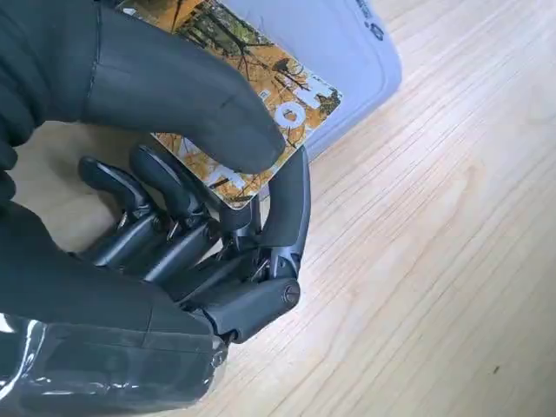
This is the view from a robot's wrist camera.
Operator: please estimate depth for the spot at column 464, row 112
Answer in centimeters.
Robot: 24 centimeters
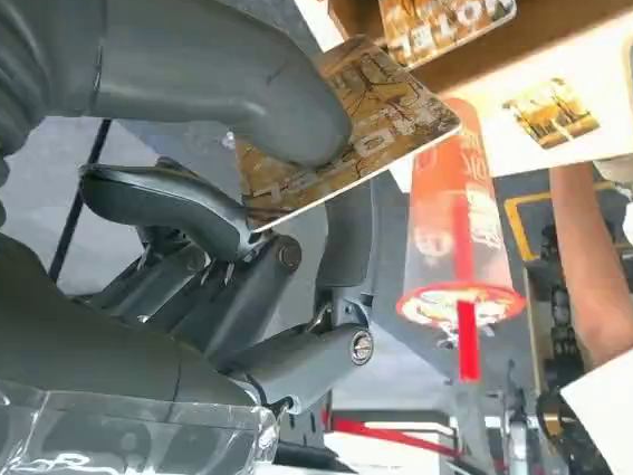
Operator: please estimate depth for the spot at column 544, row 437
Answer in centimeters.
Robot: 175 centimeters
